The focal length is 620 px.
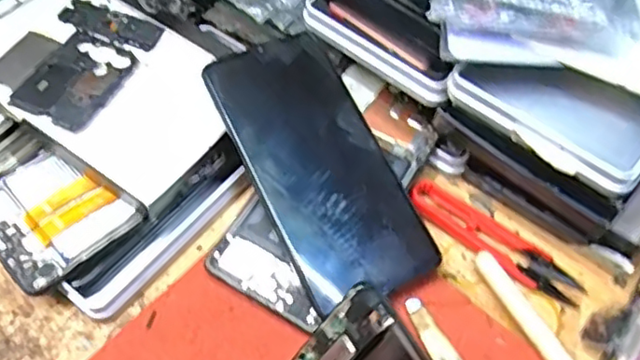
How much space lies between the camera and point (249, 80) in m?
0.34

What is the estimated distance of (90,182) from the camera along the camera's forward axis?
333mm

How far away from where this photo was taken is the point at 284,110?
339mm

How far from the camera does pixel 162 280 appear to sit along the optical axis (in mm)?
330

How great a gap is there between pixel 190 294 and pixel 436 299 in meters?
0.13

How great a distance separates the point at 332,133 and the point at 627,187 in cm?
14.7

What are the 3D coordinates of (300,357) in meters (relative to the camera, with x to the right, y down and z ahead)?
(-0.007, 0.068, 0.234)

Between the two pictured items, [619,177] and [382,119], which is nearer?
[619,177]

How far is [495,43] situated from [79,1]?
0.26 metres

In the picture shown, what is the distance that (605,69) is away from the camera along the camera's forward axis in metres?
0.29

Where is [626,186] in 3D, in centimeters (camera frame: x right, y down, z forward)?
(13.8, 0.3, 27.7)

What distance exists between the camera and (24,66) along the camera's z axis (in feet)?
1.18

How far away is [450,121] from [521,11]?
7.2 centimetres

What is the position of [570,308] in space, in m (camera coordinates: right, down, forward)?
(0.130, 0.066, 0.319)

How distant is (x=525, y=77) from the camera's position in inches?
12.20

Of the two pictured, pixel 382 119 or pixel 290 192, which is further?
pixel 382 119

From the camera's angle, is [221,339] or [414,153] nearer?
[221,339]

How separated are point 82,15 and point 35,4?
3.1 cm

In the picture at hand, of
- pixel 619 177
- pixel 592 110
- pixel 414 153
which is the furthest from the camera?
pixel 414 153

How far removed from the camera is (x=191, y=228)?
0.34 m

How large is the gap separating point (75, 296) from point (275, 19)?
18.8 centimetres

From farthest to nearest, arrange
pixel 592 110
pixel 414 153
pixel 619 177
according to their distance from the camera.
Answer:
1. pixel 414 153
2. pixel 592 110
3. pixel 619 177

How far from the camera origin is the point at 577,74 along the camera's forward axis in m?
0.30
